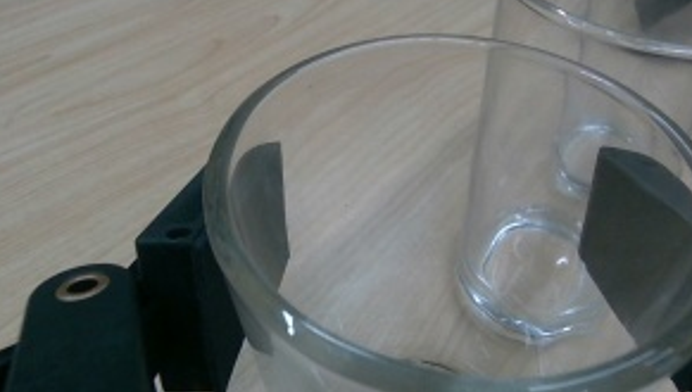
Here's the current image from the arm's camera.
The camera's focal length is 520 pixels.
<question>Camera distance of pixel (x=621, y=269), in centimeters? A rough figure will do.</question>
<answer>~9 cm</answer>
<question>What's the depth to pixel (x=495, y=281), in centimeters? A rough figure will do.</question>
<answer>~15 cm</answer>
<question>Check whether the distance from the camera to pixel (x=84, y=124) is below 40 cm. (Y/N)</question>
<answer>Y</answer>
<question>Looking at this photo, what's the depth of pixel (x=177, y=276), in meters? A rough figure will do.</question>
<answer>~0.07 m</answer>
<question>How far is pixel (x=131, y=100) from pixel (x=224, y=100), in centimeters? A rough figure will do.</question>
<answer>~5 cm</answer>
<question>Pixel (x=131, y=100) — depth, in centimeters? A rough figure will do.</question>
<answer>~27 cm</answer>
